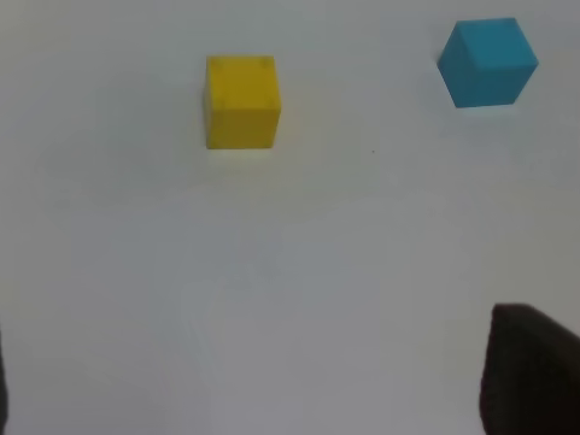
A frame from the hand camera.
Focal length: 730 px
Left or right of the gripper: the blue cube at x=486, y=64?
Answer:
Right.
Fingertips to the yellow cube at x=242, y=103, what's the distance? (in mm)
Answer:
293 mm.
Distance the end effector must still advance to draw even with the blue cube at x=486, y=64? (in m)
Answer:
0.329 m.
